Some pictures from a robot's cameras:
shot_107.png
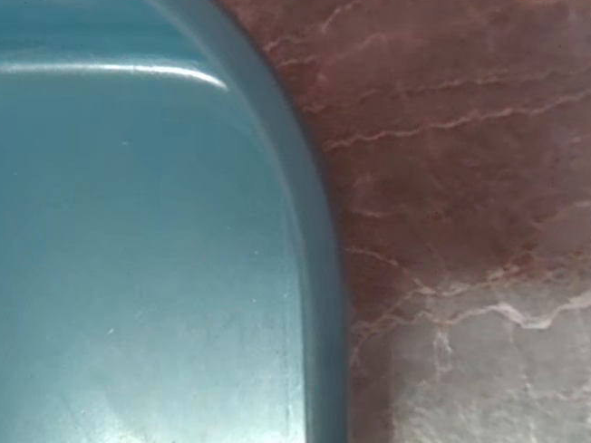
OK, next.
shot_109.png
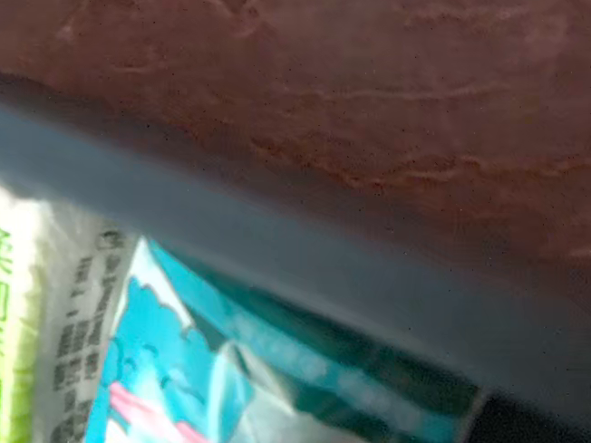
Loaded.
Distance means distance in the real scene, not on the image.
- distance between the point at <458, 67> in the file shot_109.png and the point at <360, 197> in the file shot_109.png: 0.026 m
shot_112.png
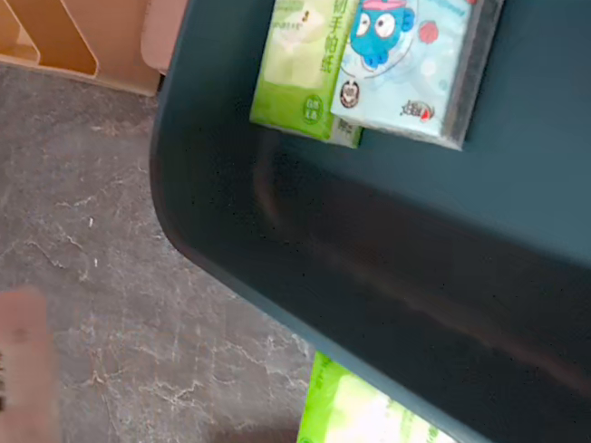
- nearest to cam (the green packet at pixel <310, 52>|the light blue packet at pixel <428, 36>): the light blue packet
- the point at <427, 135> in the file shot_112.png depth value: 0.233 m
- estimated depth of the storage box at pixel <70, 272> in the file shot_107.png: 0.151 m
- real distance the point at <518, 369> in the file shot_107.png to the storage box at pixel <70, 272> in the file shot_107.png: 0.109 m
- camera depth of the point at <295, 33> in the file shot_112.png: 0.281 m
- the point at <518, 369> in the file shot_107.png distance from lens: 0.140 m
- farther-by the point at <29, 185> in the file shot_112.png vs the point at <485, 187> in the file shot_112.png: 0.282 m
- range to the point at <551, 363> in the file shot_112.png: 0.215 m
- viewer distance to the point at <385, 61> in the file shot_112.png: 0.243 m
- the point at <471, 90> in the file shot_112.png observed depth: 0.237 m
